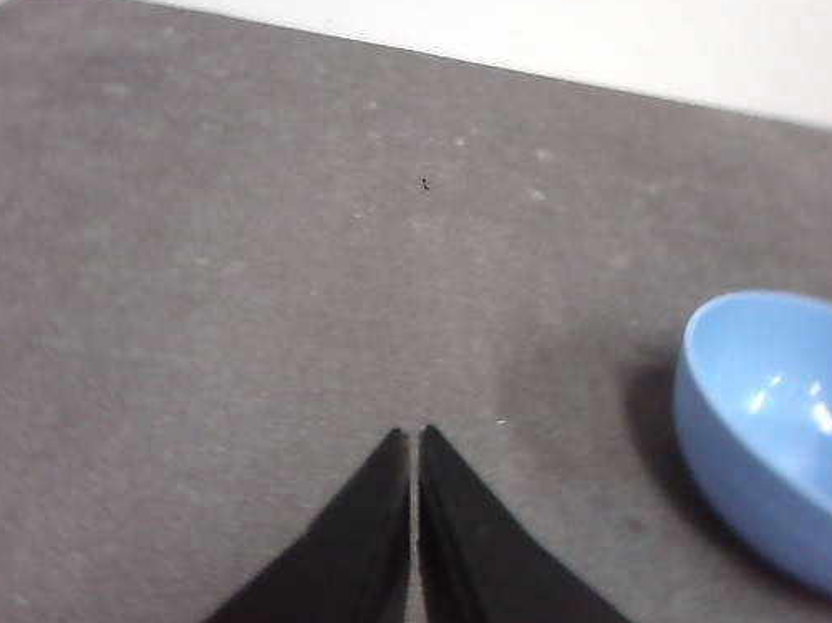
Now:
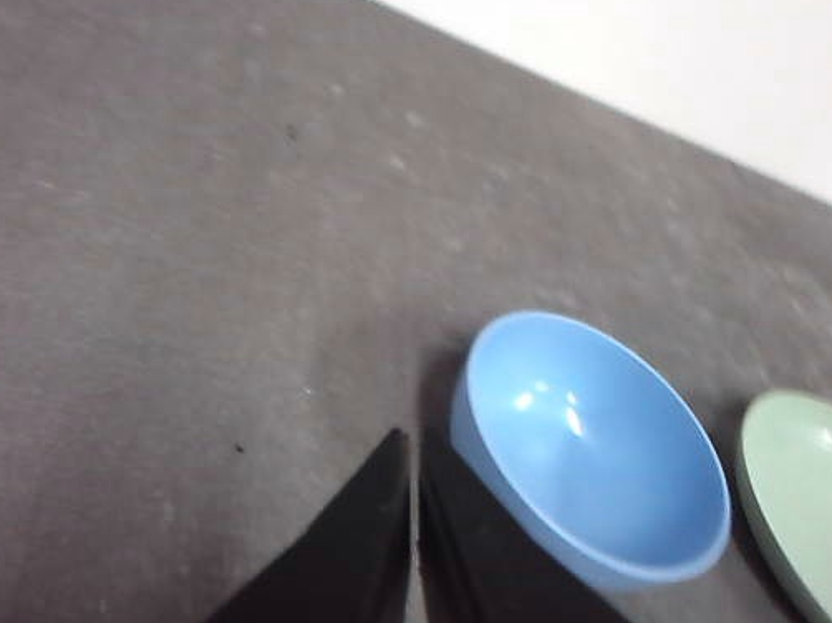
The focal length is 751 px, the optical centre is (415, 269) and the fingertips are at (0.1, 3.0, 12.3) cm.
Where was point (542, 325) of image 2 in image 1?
[759, 304]
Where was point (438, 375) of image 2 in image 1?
[641, 391]
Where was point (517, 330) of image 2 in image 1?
[731, 312]
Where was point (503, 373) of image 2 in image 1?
[729, 365]
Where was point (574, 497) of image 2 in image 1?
out of view
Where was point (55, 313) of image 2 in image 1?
[228, 374]
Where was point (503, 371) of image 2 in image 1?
[728, 363]
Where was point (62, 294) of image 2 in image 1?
[232, 355]
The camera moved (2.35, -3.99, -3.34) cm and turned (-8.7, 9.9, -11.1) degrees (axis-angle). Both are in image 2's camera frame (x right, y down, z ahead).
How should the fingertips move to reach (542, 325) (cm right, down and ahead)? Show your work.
In image 1: (759, 304)
Lens distortion: small
Without the rotation = (759, 304) rotated by (8.7, -9.9, 11.1) degrees = (611, 241)
Disparity in y = 241 - 325 = -84 px
Pixels from centre = 241 - 269 = -28 px
Depth = (focal length * move down - pixels from centre * move ahead) / disparity = (751 * (-3.99) - (-28) * (-3.34)) / (-84) = (-2996.49 - 93.52) / (-84) = -3090.01 / (-84) = 36.8 cm
Right of the camera = (x - centre x) * depth / focal length = (542 - 415) * 36.8 / 751 = 6.2 cm
Down from the camera = (y - centre y) * depth / focal length = (325 - 269) * 36.8 / 751 = 2.7 cm
Offset = (right, down, depth) - fingertips = (6.2, 2.7, 36.8) - (0.1, 3.0, 12.3) = (6.1, -0.3, 24.5) cm
Between the fingers? no
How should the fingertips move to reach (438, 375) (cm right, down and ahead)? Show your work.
In image 1: (641, 391)
Lens distortion: small
Without the rotation = (641, 391) rotated by (8.7, -9.9, 11.1) degrees = (488, 301)
Disparity in y = 301 - 375 = -74 px
Pixels from centre = 301 - 269 = 32 px
Depth = (focal length * move down - pixels from centre * move ahead) / disparity = (751 * (-3.99) - 32 * (-3.34)) / (-74) = (-2996.49 - (-106.88)) / (-74) = -2889.61 / (-74) = 39.0 cm
Right of the camera = (x - centre x) * depth / focal length = (438 - 415) * 39.0 / 751 = 1.2 cm
Down from the camera = (y - centre y) * depth / focal length = (375 - 269) * 39.0 / 751 = 5.5 cm
Offset = (right, down, depth) - fingertips = (1.2, 5.5, 39.0) - (0.1, 3.0, 12.3) = (1.1, 2.5, 26.7) cm
Between the fingers? no
